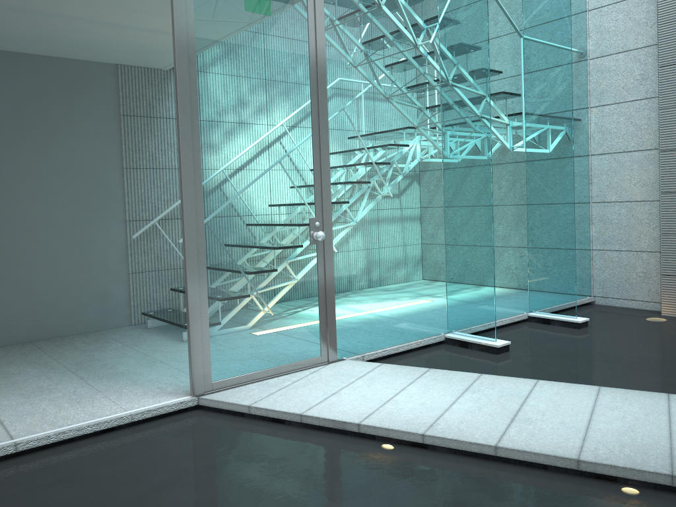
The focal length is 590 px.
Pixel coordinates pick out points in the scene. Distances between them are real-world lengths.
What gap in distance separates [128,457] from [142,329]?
2225 millimetres

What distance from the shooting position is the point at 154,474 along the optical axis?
2.07 m

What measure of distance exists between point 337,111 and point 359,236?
72cm

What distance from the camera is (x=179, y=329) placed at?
4.30 meters

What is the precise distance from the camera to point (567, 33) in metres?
4.08

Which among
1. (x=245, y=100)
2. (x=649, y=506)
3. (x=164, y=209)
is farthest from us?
(x=164, y=209)

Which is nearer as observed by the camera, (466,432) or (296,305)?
(466,432)

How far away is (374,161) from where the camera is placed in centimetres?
343

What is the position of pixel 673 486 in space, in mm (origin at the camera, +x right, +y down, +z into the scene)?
(1041, 786, 1814)

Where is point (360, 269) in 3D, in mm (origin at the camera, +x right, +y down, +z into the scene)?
(127, 210, 3372)

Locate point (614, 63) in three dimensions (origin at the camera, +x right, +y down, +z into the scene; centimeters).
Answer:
(226, -139, 479)

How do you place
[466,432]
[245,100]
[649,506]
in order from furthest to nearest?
1. [245,100]
2. [466,432]
3. [649,506]

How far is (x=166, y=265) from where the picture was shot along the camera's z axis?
15.4 feet

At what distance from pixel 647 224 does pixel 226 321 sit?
3.55 meters

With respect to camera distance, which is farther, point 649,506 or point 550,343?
point 550,343

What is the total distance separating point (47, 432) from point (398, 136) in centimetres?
239

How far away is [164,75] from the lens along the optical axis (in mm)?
4663

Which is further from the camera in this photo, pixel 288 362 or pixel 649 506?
pixel 288 362

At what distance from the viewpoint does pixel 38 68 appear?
4.10 meters

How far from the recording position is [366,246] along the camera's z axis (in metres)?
3.40

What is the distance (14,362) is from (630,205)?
15.1 ft

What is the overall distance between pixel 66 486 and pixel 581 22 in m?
4.89

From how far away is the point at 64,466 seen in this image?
2165mm
